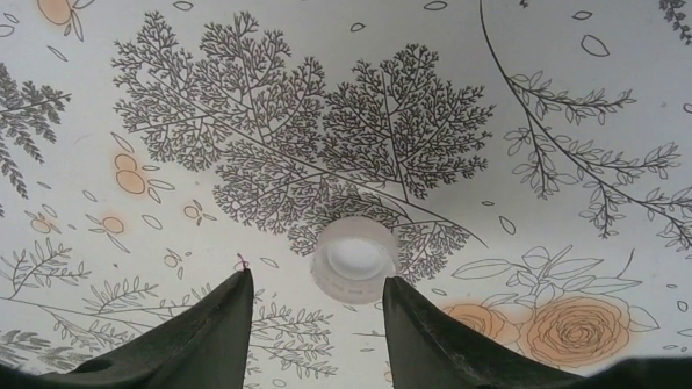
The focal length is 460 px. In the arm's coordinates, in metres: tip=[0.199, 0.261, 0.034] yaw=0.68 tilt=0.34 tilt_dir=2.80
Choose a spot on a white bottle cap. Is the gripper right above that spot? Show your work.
White bottle cap: at (355, 256)
Going straight down, the gripper lands at: (327, 249)
Gap right in the picture ≈ 0.010 m
Gap up in the picture ≈ -0.003 m
Picture right, in the arm's axes = (cos(yaw), sin(yaw)) = (cos(0.68), sin(0.68)) = (0.778, 0.629)
Picture up, in the arm's axes = (-sin(yaw), cos(yaw)) = (-0.629, 0.778)
Move = gap right × picture right + gap up × picture up = 0.010 × (0.778, 0.629) + (-0.003) × (-0.629, 0.778) = (0.010, 0.004) m
Goal = tip + move = (0.199, 0.261) + (0.010, 0.004) = (0.209, 0.265) m
Distance to move = √(0.010² + 0.004²) = 0.011 m
Lined up (within 0.02 m)? 0.011 < 0.02, so yes
